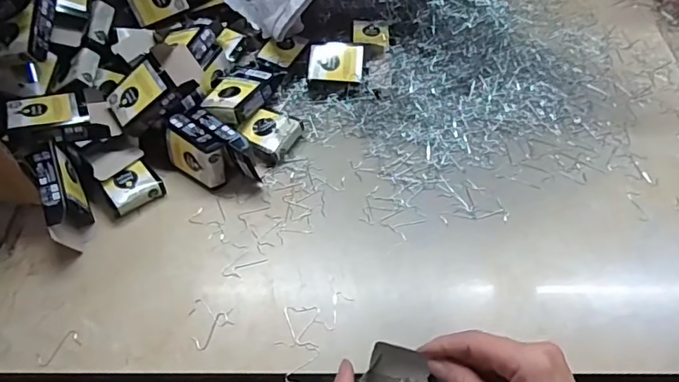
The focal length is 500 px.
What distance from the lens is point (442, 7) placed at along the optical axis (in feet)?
1.923

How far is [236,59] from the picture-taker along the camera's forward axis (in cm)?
62.0

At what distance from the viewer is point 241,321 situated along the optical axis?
443mm

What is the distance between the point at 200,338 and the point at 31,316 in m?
0.158

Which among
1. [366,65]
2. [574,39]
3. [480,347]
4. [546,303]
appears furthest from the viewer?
[574,39]

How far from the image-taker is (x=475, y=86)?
58.8 cm

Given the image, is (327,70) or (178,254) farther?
(327,70)

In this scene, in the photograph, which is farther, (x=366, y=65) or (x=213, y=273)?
(x=366, y=65)

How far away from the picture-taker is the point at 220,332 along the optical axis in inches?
17.25

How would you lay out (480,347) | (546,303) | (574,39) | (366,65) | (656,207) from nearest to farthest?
1. (480,347)
2. (546,303)
3. (656,207)
4. (366,65)
5. (574,39)

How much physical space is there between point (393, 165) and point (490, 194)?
0.345 ft

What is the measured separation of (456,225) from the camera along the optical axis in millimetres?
496

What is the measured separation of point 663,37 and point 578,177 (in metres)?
0.282

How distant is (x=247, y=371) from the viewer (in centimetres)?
41.1

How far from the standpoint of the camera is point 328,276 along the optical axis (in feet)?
1.523

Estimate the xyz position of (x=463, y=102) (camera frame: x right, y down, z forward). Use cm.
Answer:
(14.3, -10.2, 57.9)

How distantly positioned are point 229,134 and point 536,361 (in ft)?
1.114

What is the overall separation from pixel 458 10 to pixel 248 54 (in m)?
0.257

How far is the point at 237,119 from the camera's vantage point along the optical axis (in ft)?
1.757

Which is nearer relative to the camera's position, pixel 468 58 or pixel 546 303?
pixel 546 303

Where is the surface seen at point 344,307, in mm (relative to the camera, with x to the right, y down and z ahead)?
(4, 104, 446)

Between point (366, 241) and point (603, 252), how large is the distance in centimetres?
22.1

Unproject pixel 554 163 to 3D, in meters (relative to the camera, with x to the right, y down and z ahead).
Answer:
(0.230, -0.030, 0.534)
